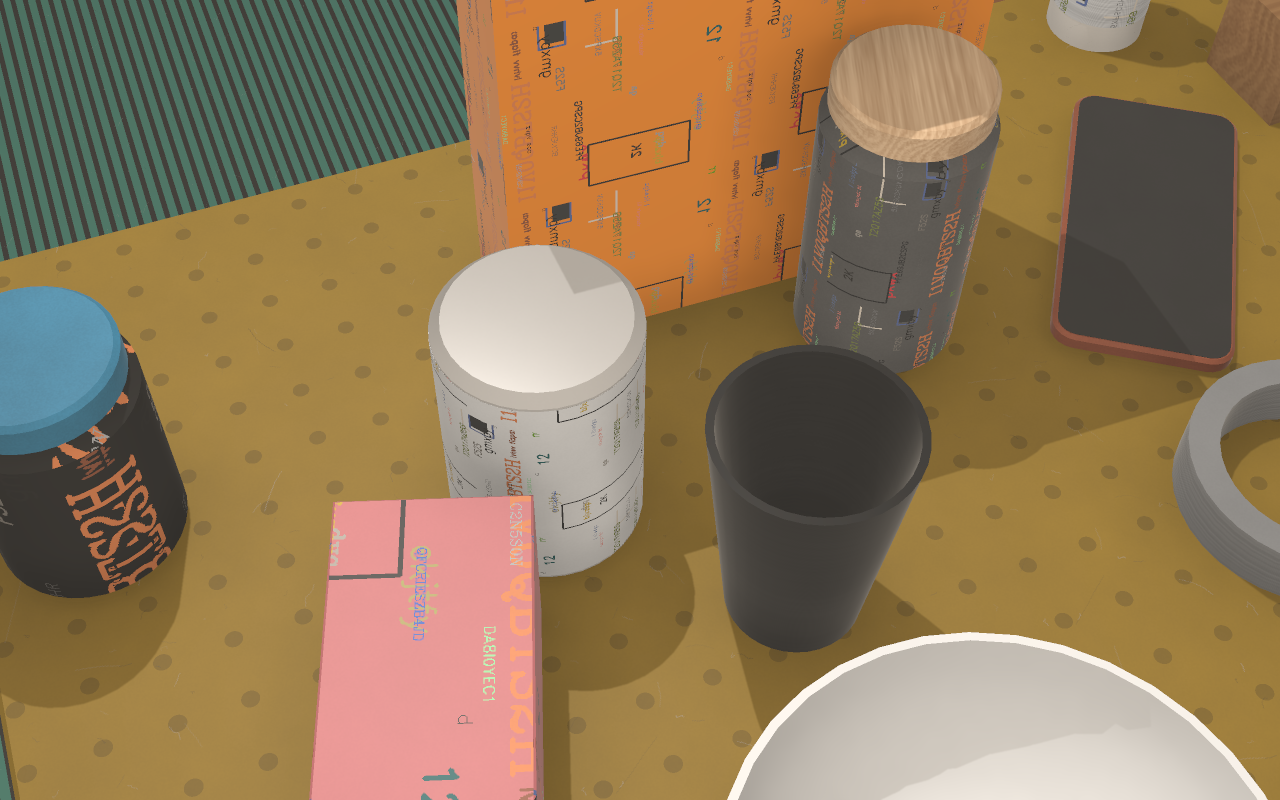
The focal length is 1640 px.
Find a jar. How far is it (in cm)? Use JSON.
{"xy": [896, 193], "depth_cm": 59.3}
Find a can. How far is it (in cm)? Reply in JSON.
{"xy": [545, 395], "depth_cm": 53.3}
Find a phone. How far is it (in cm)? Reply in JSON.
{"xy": [1148, 235], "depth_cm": 72.1}
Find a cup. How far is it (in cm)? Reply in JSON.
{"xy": [811, 464], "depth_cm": 59.8}
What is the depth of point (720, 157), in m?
0.639
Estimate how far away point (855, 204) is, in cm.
60.6
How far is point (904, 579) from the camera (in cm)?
61.9
